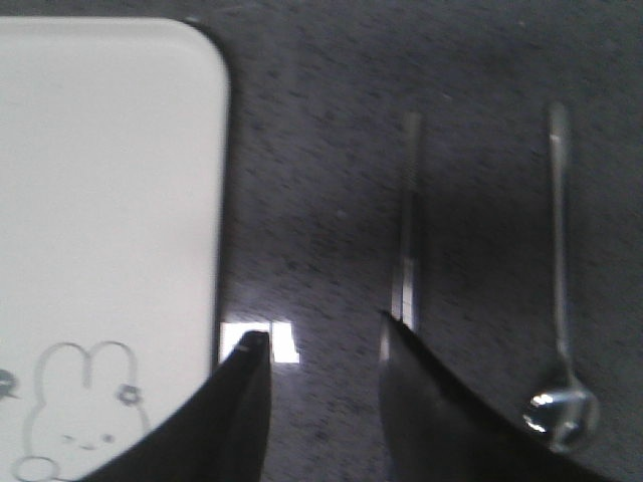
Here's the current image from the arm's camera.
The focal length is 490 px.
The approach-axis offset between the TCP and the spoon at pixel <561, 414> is 10 centimeters.
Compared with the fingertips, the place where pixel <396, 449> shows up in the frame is lower.
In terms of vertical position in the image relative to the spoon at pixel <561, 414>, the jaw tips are further up.
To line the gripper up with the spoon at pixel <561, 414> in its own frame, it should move 12 centimeters right and 10 centimeters down.
